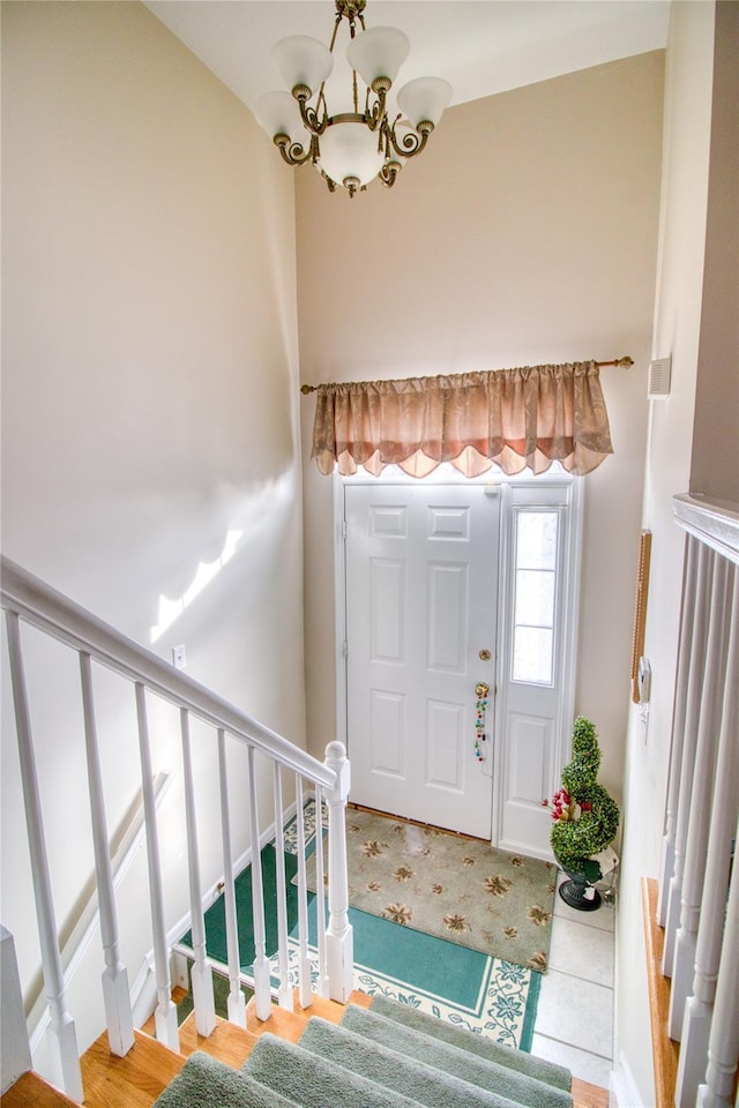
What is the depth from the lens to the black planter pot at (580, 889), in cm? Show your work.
Edges: (558, 893), (599, 893)
Physical size across the line of sight ~ 20.2 cm
Apparent size = 599 - 558 = 41 px
Focal length ~ 520 px
Distance = focal length * physical size / apparent size = 520 * 20.2 / 41 = 256.2 cm
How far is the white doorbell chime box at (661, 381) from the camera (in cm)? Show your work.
Edges: (660, 358), (658, 399)
Physical size across the line of sight ~ 13.0 cm
Apparent size = sqrt((660 - 658)**2 + (399 - 358)**2) = 41 px
Distance = focal length * physical size / apparent size = 520 * 13.0 / 41 = 164.9 cm
